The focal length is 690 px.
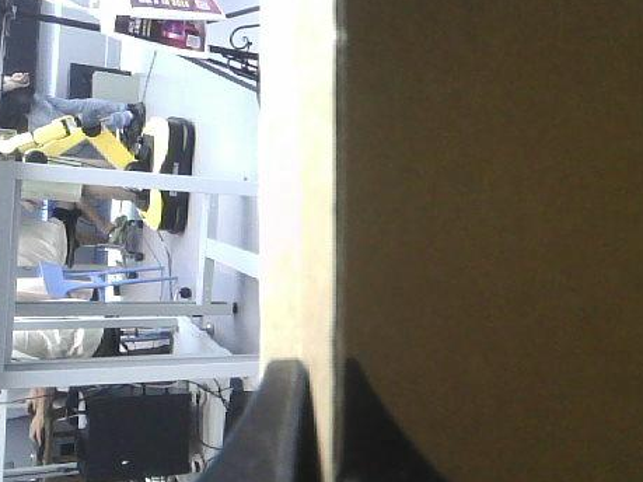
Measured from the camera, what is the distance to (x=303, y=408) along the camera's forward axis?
0.328 ft

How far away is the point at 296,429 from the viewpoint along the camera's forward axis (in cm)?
9.3

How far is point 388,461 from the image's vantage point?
0.275 ft

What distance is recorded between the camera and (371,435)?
0.294ft

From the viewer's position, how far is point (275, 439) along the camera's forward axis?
8.9 centimetres

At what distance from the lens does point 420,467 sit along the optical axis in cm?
8.3
